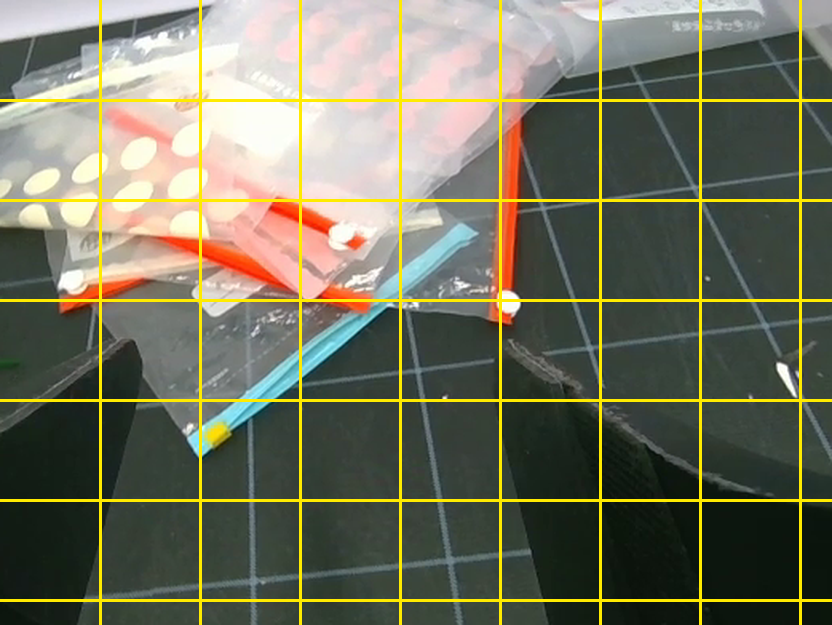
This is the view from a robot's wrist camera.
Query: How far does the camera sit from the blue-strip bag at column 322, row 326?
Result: 39.7 cm
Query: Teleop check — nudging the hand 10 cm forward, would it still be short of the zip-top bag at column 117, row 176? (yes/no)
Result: yes
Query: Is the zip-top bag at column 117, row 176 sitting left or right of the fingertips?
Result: left
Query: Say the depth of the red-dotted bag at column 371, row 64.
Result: 50.4 cm
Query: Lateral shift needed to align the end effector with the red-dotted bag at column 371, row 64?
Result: right 3.8 cm
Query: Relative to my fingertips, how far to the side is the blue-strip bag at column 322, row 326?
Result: right 0.1 cm
